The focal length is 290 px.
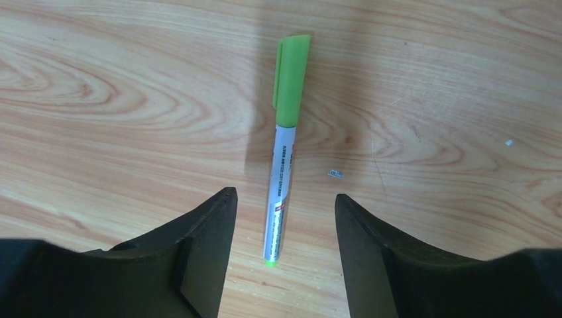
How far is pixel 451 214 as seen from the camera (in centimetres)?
15.7

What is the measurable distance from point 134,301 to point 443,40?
0.14 metres

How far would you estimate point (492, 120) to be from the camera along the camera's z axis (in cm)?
13.0

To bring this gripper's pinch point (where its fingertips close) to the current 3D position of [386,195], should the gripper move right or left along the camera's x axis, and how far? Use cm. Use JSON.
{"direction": "right", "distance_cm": 5.6}

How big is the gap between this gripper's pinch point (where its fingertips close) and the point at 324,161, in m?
0.03

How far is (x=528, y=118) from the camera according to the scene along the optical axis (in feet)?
0.42

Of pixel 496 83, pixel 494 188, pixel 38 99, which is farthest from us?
pixel 38 99

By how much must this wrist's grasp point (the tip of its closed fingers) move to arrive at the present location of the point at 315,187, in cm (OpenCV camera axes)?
(1.8, -0.4, 1.4)

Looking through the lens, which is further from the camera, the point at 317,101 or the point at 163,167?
the point at 163,167

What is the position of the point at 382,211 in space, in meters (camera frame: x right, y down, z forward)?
(0.055, 0.029, 0.164)

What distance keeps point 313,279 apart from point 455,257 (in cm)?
14.1

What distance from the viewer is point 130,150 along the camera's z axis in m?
0.17

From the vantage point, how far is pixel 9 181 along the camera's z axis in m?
0.21

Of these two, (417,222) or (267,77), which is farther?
(417,222)

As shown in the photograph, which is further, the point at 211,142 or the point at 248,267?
the point at 248,267

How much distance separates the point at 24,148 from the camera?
0.19 meters

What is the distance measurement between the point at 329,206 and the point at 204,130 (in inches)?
3.29

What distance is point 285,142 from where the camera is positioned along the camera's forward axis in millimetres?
143

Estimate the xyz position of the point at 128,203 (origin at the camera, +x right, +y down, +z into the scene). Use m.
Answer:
(-0.109, 0.028, 0.196)

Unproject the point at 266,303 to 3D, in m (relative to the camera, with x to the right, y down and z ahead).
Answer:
(-0.015, 0.110, 0.221)

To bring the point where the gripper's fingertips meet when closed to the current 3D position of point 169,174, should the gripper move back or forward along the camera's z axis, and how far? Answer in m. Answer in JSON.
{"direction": "forward", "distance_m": 0.029}

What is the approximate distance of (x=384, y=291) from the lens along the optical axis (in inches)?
2.84

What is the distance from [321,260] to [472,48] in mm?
144

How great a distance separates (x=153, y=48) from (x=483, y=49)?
0.496ft

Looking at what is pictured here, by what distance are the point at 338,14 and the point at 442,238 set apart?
0.14m

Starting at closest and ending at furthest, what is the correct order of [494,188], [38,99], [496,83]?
1. [496,83]
2. [494,188]
3. [38,99]

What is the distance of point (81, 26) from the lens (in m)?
0.14
